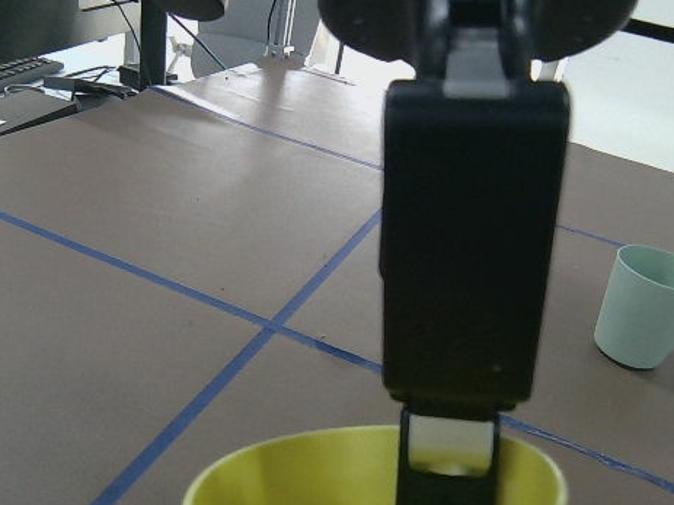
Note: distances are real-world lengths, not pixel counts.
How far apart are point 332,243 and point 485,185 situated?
0.553m

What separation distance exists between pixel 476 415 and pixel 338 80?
114.0 cm

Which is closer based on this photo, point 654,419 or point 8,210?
point 654,419

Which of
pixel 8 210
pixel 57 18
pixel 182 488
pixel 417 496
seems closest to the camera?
pixel 417 496

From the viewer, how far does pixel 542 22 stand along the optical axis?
15.7 centimetres

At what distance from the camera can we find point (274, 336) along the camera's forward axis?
1.674 ft

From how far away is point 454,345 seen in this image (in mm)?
126

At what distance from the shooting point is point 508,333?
0.123 m

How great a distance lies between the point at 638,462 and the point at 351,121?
678mm

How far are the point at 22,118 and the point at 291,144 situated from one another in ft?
1.121

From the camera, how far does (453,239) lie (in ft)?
0.384

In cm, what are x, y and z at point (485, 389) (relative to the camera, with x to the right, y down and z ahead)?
(2.8, 2.6, 12.9)

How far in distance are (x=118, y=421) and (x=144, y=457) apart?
33 millimetres

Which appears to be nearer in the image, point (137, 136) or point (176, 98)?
point (137, 136)

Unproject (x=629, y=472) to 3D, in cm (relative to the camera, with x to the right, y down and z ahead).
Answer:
(19.7, 14.8, 45.3)

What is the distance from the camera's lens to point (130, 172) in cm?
71.8

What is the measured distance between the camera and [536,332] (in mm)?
123

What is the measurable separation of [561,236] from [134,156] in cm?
49.4

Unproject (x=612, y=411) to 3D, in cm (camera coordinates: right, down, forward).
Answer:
(20.8, 12.0, 51.0)

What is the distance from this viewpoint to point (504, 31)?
12.1cm

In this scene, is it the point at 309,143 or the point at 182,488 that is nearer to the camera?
the point at 182,488

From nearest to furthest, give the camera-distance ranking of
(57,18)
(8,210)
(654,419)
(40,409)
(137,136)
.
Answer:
(40,409) < (654,419) < (8,210) < (137,136) < (57,18)

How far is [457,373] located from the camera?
0.129m
